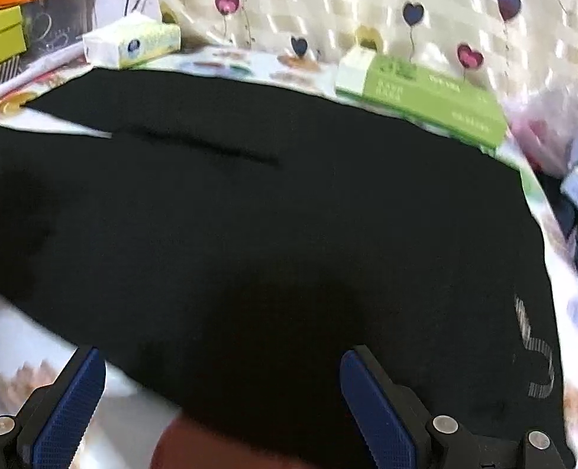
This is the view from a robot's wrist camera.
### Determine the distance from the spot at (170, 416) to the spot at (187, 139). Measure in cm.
approx. 23.5 centimeters

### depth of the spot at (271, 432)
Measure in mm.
approx. 150 millimeters

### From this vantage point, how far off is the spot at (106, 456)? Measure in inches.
approx. 5.0 inches

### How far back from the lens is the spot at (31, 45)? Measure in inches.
approx. 20.4 inches

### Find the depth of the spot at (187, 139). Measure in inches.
approx. 12.1 inches

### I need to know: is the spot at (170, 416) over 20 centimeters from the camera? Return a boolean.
false

